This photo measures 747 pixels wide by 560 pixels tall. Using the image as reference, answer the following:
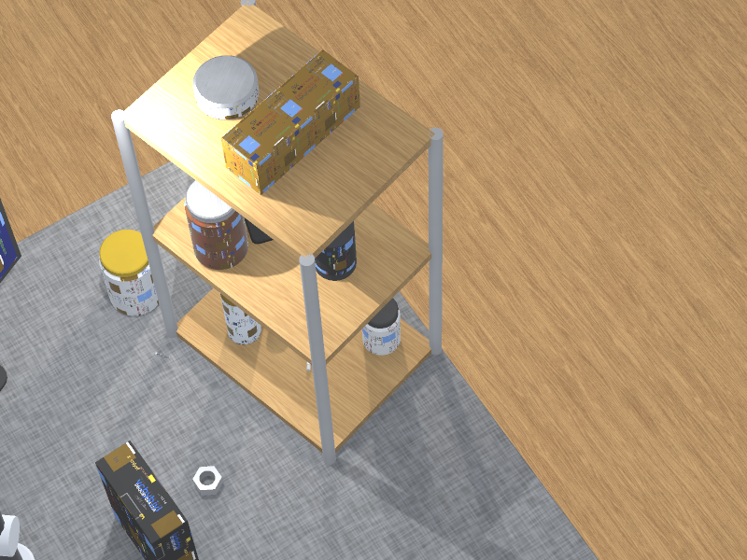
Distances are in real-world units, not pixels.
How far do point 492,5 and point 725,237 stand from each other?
0.801 m

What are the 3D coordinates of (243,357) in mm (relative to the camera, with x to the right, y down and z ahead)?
(-205, 121, 3048)

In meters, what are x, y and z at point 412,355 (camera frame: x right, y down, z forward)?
(0.061, 0.118, 3.042)

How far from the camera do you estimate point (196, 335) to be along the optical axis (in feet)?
10.070

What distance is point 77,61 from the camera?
4.463 m

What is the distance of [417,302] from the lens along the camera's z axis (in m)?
4.125

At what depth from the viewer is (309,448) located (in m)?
2.985

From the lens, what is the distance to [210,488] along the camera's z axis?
9.626ft

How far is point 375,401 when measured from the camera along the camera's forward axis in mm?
3003

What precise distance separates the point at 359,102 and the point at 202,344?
66.5cm

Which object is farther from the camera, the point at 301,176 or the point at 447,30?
the point at 447,30

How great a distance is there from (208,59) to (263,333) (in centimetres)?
60.4

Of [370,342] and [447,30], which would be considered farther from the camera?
[447,30]

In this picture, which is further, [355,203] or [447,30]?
[447,30]

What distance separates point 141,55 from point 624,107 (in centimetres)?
111.2

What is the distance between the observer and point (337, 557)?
9.499 feet

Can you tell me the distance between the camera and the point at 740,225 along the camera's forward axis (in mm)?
4198
